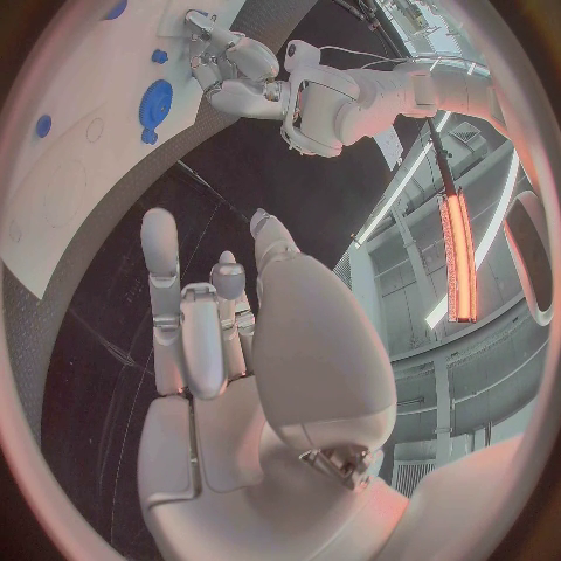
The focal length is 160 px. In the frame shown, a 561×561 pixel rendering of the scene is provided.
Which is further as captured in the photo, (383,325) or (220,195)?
(383,325)

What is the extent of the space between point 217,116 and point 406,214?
352.9 centimetres

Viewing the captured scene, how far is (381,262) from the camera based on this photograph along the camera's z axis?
2.656m

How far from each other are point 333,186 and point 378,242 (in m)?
2.500

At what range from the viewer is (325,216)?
1.086 meters

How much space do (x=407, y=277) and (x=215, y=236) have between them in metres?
2.938

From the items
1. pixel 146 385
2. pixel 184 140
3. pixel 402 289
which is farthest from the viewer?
pixel 402 289

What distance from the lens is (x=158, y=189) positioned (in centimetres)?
67.8

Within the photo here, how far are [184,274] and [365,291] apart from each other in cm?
232.6

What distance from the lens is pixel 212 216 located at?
2.871 feet

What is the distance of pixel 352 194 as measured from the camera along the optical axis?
100.8cm

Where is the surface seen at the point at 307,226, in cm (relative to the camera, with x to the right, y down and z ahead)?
(23.8, -31.6, 111.5)

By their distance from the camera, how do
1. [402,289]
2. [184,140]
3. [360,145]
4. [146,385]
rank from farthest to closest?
[402,289]
[360,145]
[146,385]
[184,140]

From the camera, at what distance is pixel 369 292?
7.384ft

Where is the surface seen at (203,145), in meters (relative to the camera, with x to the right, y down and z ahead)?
(-0.438, -0.660, 0.769)

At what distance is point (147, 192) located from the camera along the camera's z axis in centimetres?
63.0

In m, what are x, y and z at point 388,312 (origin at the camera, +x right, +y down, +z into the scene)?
(2.001, 0.465, 2.342)

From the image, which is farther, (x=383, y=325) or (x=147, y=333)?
(x=383, y=325)

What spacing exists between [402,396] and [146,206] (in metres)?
3.053

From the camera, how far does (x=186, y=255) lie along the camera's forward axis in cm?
73.8

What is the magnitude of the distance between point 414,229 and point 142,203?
3612mm

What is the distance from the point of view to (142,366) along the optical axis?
0.501 meters

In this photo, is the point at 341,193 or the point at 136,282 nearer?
the point at 136,282
